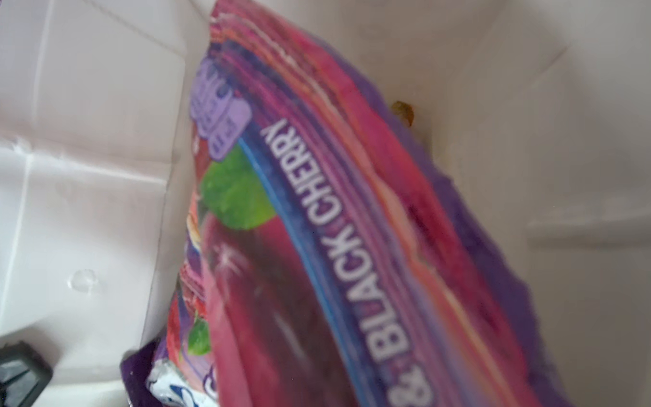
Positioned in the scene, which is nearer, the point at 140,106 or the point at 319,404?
the point at 319,404

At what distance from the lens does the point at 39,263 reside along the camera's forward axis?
8.6cm

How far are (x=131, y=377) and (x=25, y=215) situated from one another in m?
0.062

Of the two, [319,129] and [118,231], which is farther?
[118,231]

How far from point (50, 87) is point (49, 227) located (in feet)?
0.122

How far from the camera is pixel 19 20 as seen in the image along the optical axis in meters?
0.076

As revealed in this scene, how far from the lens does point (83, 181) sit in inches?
3.56

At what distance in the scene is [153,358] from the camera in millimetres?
105

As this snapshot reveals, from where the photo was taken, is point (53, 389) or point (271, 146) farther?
point (53, 389)

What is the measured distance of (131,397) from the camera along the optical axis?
0.333 feet

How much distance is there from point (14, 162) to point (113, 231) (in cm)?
3.2

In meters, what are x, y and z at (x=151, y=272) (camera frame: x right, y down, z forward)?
(-0.065, 0.024, 0.111)

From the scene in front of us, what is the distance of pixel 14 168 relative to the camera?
0.078 m

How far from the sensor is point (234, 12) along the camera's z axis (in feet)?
0.243

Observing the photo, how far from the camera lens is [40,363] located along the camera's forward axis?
3.51 inches

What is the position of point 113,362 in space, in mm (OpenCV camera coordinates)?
(-79, 55, 106)

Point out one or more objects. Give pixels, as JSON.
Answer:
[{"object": "purple-pink snack packet", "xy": [331, 279]}]

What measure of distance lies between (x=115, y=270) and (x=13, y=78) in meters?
0.058
